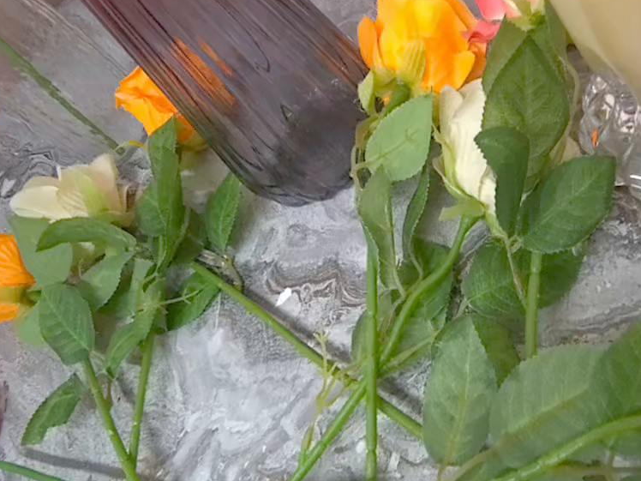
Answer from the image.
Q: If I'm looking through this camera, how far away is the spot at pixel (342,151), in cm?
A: 33.1 cm
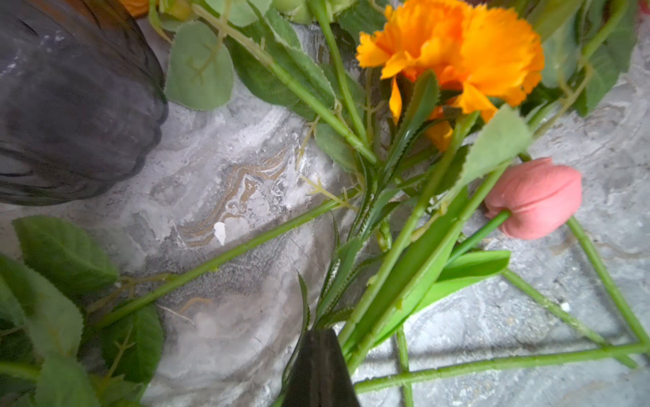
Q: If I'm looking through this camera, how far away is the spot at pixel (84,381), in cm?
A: 9.6 cm
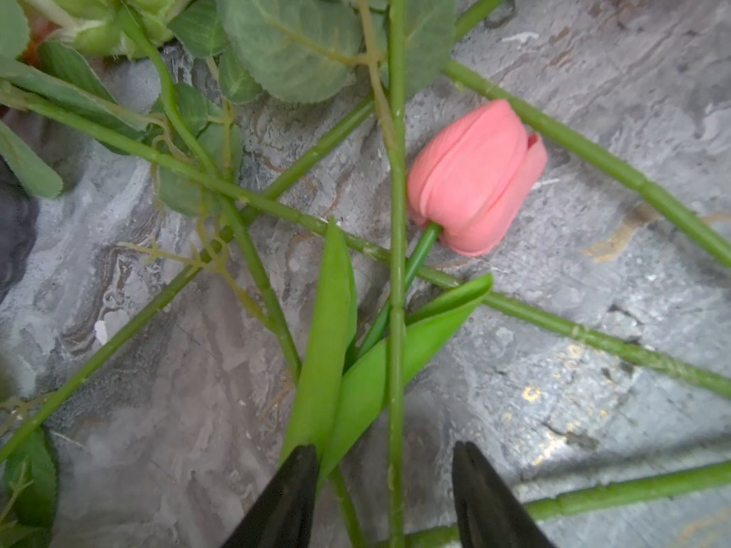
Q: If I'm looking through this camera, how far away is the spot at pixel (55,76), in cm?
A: 12.6 cm
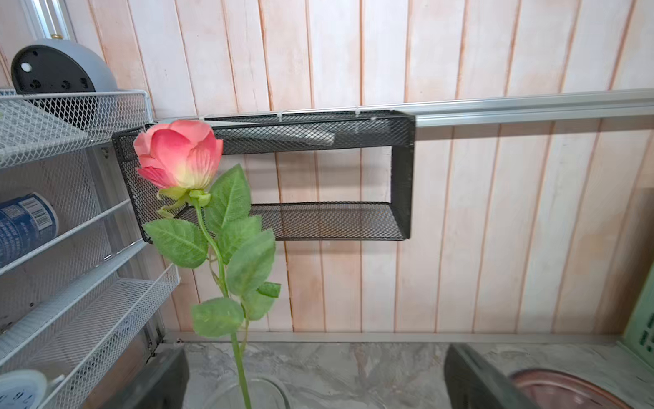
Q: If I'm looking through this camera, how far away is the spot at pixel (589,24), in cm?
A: 37.7 cm
